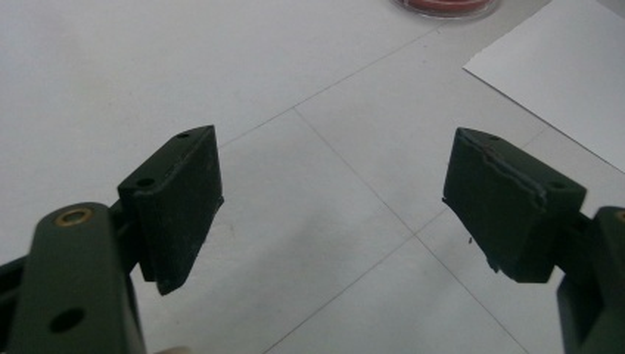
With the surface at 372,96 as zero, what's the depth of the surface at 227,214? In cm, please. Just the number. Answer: -3.4
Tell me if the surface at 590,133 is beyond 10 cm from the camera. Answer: yes
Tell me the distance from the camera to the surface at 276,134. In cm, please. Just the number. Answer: 16.4
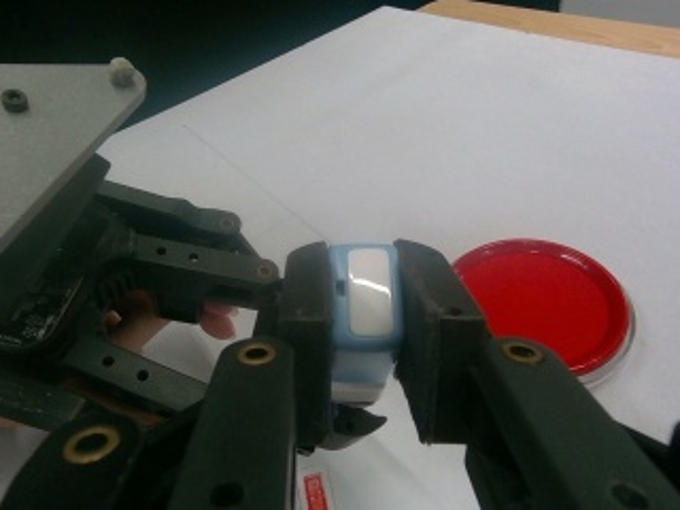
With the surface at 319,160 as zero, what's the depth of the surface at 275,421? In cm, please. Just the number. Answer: -28.5
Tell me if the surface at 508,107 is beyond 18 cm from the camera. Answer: yes
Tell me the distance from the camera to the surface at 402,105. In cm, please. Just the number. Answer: 37.8
